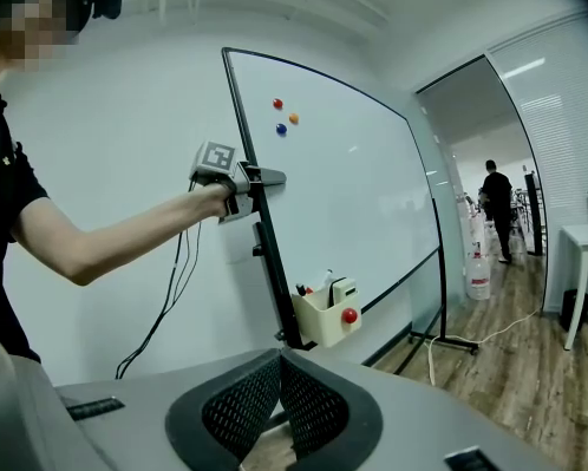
The spot at pixel (330, 216) — depth? Tell me briefly. Answer: Maybe 19.5 in.
nearer the camera? the spot at pixel (418, 237) or the spot at pixel (180, 217)
Tell me briefly. Answer: Going with the spot at pixel (180, 217).
Report the depth value at the spot at pixel (188, 320). Tell me briefly. Answer: Depth: 26.3 in.
What is the depth value of the spot at pixel (164, 156)? Tell me briefly. Answer: Its depth is about 28.3 in.
Given 40 in, is the spot at pixel (402, 231) nearer the camera than that? Answer: yep
How much distance lies between the spot at pixel (164, 156) and the spot at pixel (330, 216), point to point? Tell me briefly. Answer: 32.2 in
How far from the camera would you say the spot at pixel (182, 265) is? Tell me briefly. Answer: Somewhere near 27.3 in.
